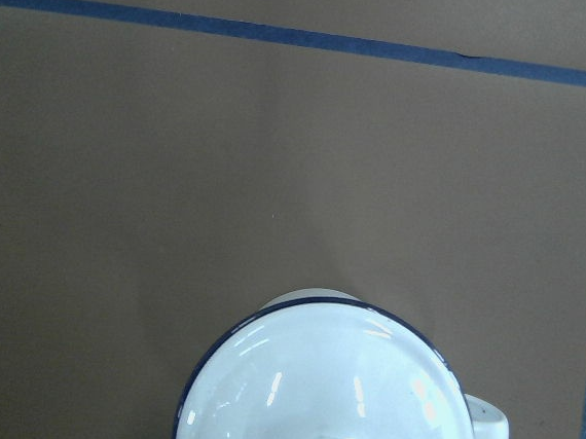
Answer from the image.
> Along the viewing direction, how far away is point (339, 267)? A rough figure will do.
11 inches or so.
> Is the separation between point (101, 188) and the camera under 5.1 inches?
no
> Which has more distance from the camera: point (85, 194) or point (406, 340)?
Probably point (85, 194).
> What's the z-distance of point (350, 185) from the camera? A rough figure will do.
I'd say 11 inches.
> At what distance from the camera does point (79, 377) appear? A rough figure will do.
11 inches, roughly.
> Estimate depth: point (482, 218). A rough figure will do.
11 inches, roughly.
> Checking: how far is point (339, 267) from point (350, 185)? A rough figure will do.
About 2 inches.
